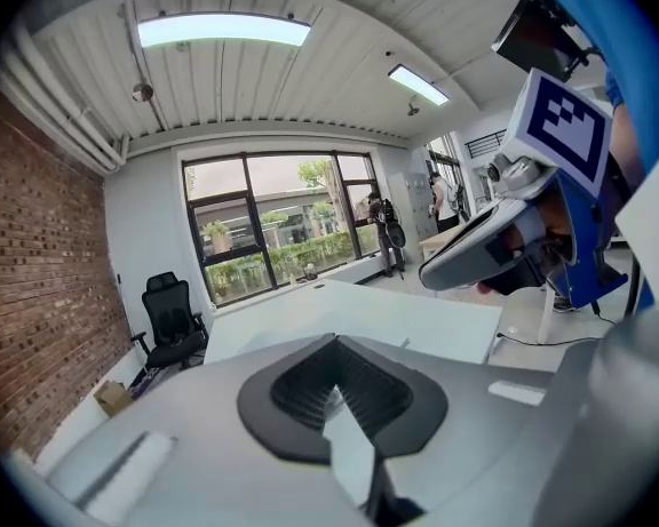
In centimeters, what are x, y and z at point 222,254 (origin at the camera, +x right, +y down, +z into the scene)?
(-149.3, -11.2, 219.8)

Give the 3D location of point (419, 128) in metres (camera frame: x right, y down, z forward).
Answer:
(2.025, -3.021, 2.963)

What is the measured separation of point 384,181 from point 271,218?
2414 millimetres

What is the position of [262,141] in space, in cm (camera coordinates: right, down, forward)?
(-100.0, -179.1, 210.8)

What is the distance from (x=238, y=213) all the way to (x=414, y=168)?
4162 mm

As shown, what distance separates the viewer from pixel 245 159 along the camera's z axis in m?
2.243

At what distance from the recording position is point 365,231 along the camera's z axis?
3.388 meters

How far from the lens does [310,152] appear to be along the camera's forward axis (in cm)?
277.0

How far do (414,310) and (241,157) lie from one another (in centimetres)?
296.7

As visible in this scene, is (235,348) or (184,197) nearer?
(235,348)

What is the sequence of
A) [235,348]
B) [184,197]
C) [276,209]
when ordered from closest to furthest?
[235,348] < [184,197] < [276,209]

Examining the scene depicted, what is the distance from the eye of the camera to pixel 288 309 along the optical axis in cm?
65.0

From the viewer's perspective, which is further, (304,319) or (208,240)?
(208,240)

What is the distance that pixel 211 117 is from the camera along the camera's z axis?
1.541 metres

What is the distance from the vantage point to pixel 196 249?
199.2cm

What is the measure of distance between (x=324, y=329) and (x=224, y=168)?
9.196 ft

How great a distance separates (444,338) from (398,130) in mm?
4330

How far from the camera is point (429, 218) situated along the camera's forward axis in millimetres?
3309

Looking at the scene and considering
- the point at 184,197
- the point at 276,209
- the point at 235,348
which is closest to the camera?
the point at 235,348

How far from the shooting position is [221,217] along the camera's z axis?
2.182m

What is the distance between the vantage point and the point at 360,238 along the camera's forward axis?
333.1 centimetres

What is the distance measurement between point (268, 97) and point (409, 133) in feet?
10.648

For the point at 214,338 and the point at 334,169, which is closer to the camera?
the point at 214,338
